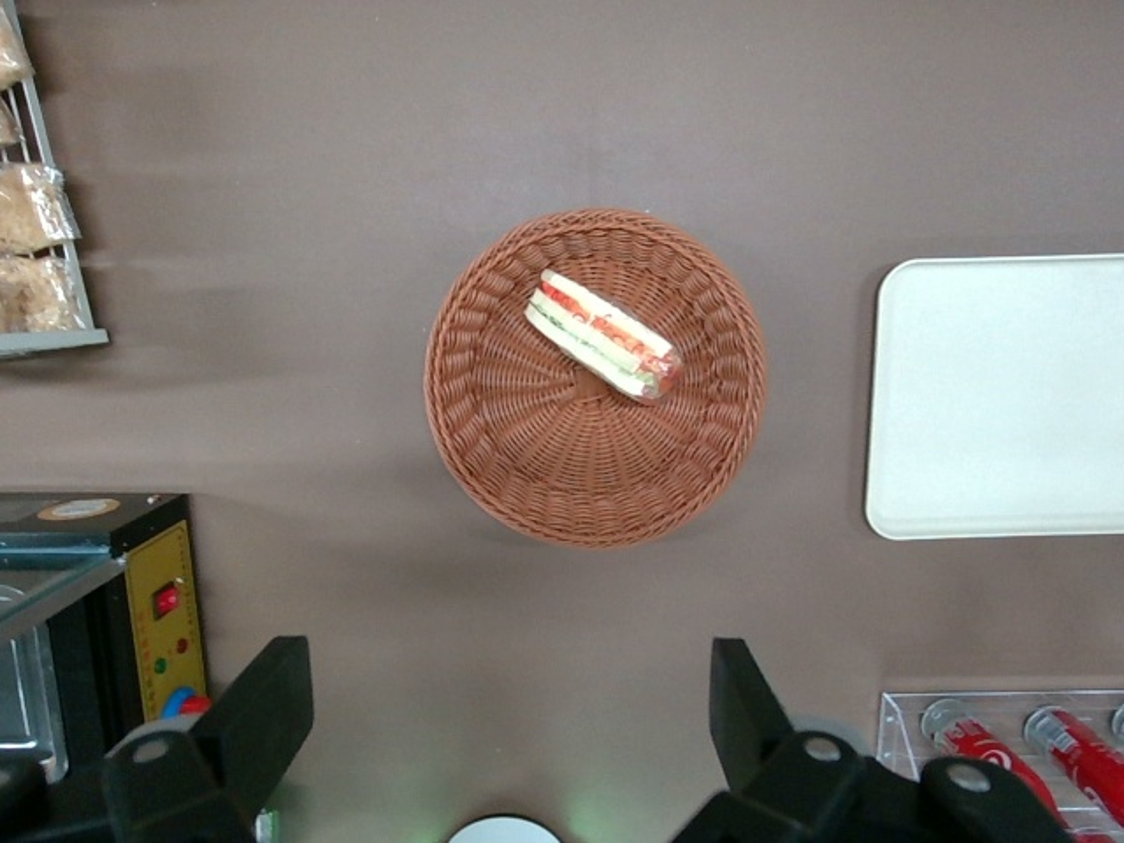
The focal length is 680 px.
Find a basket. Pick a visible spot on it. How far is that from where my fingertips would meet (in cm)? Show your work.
Where the fingertips would meet: pixel (516, 648), depth ≈ 16.3 cm
Basket: pixel (510, 457), depth ≈ 64.1 cm
Ahead = object depth - fingertip depth = 64.1 - 16.3 = 47.8 cm
Right of the fingertips ≈ -4.1 cm
Down from the fingertips ≈ -2.7 cm
Distance = √(ahead² + right² + down²) = √(47.8² + (-4.1)² + (-2.7)²) = 48.1 cm
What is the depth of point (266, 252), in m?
0.62
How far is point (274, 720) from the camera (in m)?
0.13
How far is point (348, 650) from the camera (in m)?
0.69
